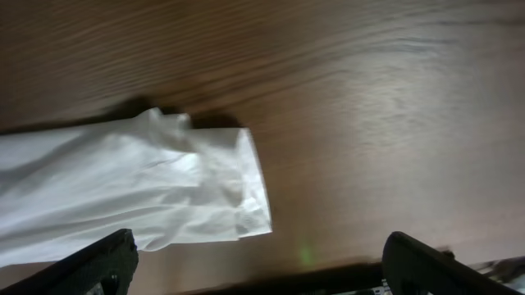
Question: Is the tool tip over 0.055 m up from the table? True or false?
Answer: true

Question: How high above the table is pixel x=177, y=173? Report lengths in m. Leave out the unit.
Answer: 0.020

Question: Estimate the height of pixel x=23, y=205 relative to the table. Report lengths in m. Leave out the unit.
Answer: 0.020

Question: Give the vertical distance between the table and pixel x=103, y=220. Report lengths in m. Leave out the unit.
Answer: 0.016

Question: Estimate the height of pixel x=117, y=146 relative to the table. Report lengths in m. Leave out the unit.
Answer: 0.016

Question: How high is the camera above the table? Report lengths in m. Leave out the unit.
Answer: 0.150

